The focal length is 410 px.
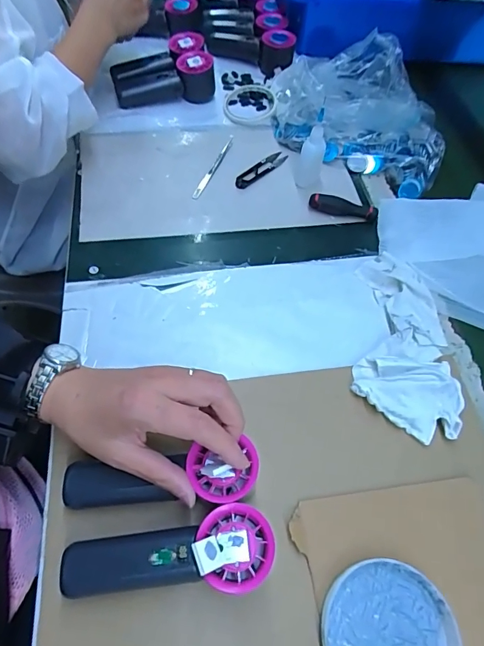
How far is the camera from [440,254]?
50.6 centimetres

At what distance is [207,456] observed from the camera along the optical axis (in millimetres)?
332

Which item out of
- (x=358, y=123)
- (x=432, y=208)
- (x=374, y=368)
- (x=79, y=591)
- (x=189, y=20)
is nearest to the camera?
(x=79, y=591)

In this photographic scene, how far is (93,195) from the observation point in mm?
542

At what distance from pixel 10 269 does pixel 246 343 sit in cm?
46.1

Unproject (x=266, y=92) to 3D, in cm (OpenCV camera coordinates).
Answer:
(4.0, -37.7, 67.4)

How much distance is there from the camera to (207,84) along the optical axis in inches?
25.62

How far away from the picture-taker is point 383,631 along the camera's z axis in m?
0.32

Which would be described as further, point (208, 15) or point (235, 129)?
point (208, 15)

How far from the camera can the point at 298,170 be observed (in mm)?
599

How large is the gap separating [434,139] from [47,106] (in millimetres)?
551

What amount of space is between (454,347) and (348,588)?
0.914 ft

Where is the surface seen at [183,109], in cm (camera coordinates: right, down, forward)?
(-9.4, -34.3, 66.2)

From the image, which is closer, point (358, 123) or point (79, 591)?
point (79, 591)

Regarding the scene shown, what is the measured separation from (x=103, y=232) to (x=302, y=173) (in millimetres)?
288

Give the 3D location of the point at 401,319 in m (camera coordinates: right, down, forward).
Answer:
(0.178, -0.004, 0.462)

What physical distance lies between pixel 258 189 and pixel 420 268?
0.24 meters

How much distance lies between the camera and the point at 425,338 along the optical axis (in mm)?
453

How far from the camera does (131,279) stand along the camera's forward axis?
0.48m

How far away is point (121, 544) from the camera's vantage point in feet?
1.03

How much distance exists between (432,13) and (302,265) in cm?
60.6

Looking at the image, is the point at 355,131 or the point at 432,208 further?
the point at 355,131

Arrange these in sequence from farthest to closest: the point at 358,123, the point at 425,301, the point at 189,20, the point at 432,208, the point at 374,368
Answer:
the point at 189,20 → the point at 358,123 → the point at 432,208 → the point at 425,301 → the point at 374,368
